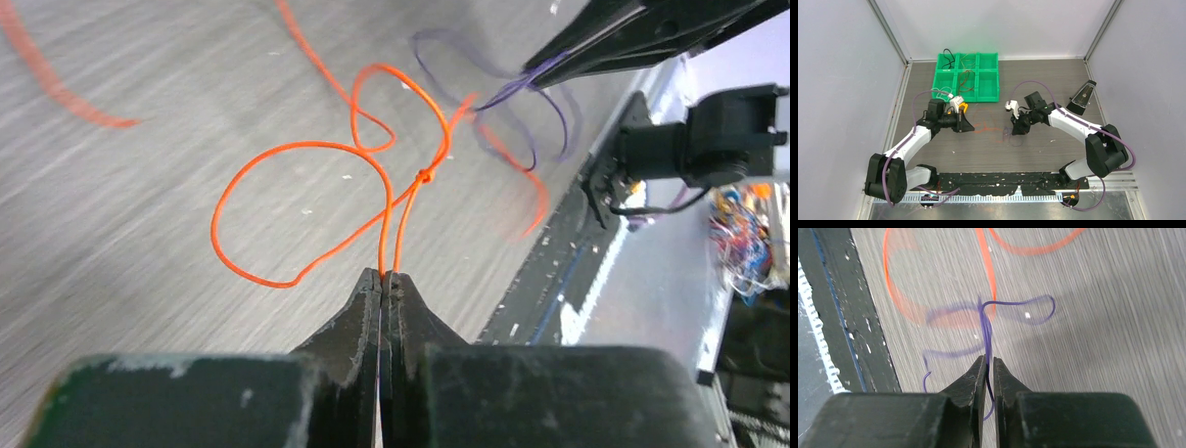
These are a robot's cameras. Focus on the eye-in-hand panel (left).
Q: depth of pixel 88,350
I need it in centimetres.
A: Pixel 88,350 sits about 18.0cm away.
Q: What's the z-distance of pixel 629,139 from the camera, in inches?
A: 19.8in.
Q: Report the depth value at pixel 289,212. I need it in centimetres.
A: 24.1cm from the camera.
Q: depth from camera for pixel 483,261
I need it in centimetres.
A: It's about 35.5cm away.
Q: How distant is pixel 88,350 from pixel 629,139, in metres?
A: Looks like 0.531m.
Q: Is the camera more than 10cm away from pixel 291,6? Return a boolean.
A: True
